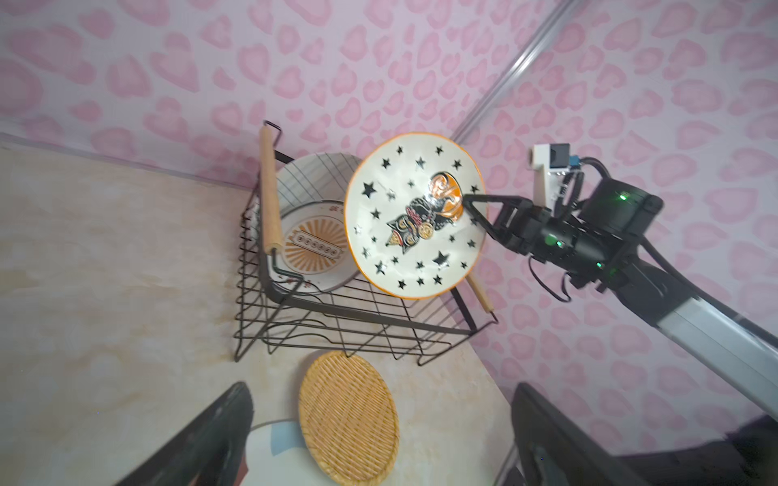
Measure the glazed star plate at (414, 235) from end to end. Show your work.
Real span ~ 21.3 cm
Edges: (412, 133), (416, 298)
Span in the image = sqrt((416 - 412)**2 + (298 - 133)**2) = 165 px
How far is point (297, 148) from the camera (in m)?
0.651
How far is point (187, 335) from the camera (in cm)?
35.4
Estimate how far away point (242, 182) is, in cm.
63.9
